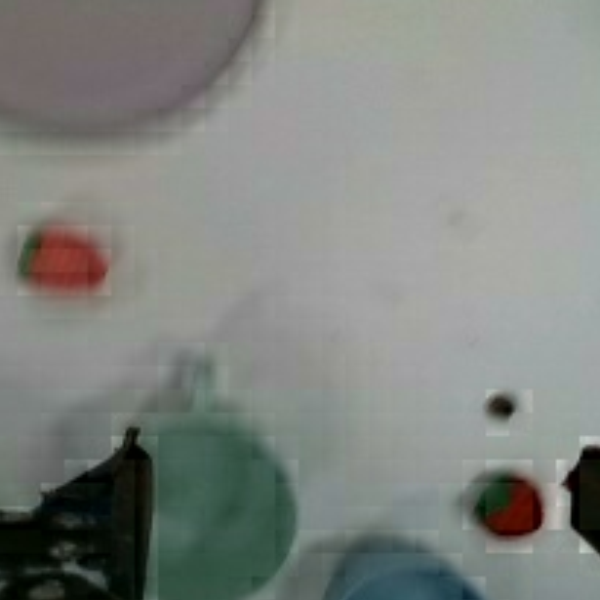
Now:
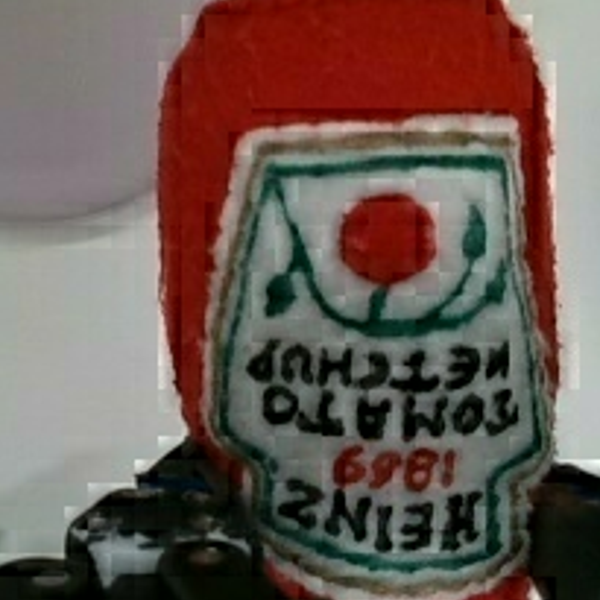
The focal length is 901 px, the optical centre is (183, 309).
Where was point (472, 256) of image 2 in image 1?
out of view
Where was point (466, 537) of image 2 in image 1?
out of view
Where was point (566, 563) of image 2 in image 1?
on the gripper
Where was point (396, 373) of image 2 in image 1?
out of view
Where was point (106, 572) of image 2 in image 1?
on the gripper
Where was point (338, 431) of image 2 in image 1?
out of view
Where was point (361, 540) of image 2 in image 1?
out of view
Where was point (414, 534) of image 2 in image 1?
out of view
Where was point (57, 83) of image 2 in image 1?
out of view
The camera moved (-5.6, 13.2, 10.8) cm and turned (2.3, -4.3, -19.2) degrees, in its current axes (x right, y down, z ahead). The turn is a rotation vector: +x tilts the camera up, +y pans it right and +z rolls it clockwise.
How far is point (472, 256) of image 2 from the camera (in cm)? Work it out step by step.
Match in image 1: out of view, so can't triangulate
Depth by eye ≈ 12.8 cm
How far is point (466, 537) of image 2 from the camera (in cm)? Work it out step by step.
Match in image 1: out of view, so can't triangulate
Depth by eye ≈ 13.2 cm
